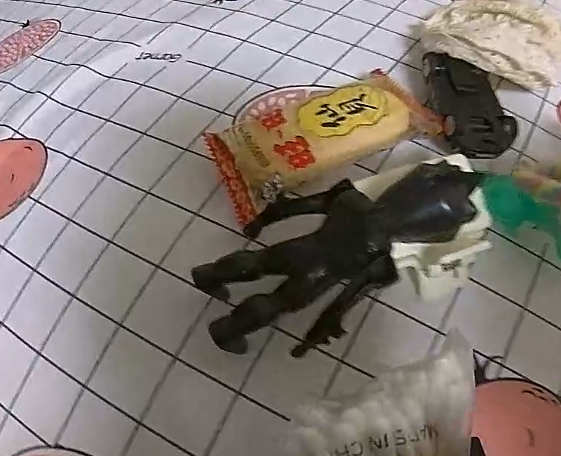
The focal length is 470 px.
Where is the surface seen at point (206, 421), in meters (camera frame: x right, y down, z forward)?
(-0.032, 0.075, 0.173)

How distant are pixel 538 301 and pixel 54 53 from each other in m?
0.370

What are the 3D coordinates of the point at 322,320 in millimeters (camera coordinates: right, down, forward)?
(16, 36, 180)

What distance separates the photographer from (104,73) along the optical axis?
0.957 feet

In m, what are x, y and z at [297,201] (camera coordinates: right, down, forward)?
(0.007, -0.011, 0.200)

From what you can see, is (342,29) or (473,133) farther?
(342,29)

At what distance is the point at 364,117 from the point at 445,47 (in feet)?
0.261

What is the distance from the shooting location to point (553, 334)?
0.599 ft

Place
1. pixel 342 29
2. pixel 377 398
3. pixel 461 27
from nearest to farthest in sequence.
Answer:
pixel 377 398
pixel 461 27
pixel 342 29

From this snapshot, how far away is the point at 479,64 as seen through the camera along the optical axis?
24.7cm

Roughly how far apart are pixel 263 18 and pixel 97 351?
244mm

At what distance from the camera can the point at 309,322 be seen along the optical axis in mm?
192

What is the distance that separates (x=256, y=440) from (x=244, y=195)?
10.8 centimetres

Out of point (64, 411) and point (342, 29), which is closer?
point (64, 411)

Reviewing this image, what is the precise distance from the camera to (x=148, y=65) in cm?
29.2

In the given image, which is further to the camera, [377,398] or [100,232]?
[100,232]

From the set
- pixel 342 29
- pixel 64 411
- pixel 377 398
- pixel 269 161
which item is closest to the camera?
pixel 377 398

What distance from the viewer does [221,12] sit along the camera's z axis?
1.054ft

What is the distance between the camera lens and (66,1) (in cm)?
36.3

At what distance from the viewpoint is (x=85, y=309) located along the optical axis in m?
0.202

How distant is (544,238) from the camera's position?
21.0 centimetres

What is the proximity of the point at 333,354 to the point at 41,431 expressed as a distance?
0.448ft

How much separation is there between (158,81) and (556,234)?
0.248m
